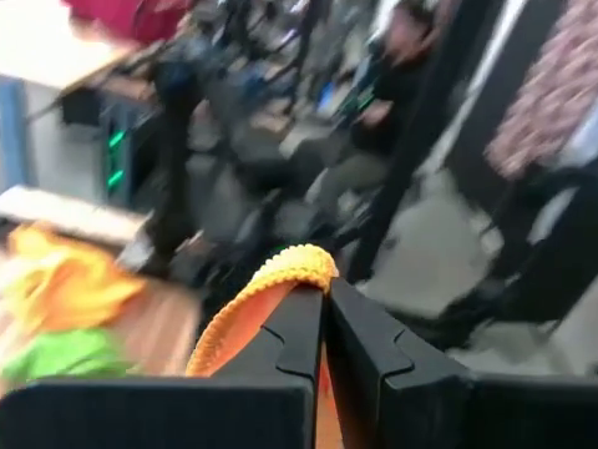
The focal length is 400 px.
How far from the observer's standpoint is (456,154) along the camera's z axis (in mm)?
2596

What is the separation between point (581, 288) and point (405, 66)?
1097 mm

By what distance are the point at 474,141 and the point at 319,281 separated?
252.8 cm

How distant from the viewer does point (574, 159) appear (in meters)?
1.48

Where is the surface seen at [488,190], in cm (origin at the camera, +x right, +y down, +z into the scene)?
(99.2, -17.9, 212.9)

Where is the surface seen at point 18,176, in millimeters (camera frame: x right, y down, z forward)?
(-1179, -201, 1648)

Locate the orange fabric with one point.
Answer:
(259, 289)

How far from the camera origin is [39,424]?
34mm

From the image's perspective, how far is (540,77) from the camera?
1765 millimetres

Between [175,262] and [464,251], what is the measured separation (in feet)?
6.62

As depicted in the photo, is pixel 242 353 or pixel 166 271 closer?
pixel 242 353

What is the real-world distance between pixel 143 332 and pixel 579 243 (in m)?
1.47

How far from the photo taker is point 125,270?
0.77m

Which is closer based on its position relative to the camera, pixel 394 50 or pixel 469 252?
pixel 394 50

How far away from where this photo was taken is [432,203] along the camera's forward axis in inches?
108.52

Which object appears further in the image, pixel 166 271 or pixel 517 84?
pixel 517 84

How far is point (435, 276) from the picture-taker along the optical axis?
82.94 inches

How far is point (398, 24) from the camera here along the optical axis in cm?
162.8
